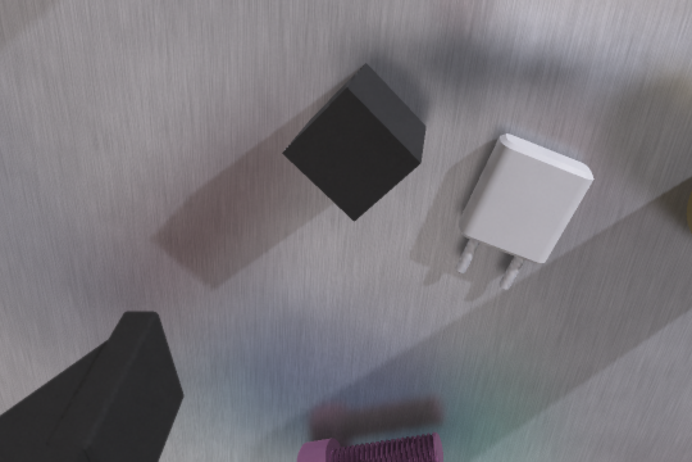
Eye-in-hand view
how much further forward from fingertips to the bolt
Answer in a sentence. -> Along where the gripper points, the separation between its tips and the bolt is 3.8 inches.
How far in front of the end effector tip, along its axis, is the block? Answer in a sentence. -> The along-axis distance from the fingertips to the block works out to 3.6 inches.
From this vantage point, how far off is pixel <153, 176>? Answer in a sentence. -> From the viewpoint of this photo, pixel <153, 176> is 8.9 inches away.
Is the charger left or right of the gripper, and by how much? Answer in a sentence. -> Measured sideways from the fingers, the position of the charger is 1.4 inches to the right.
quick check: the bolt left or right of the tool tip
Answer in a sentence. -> The side of the gripper that the bolt is on is the left.
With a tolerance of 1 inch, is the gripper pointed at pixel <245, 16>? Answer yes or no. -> no
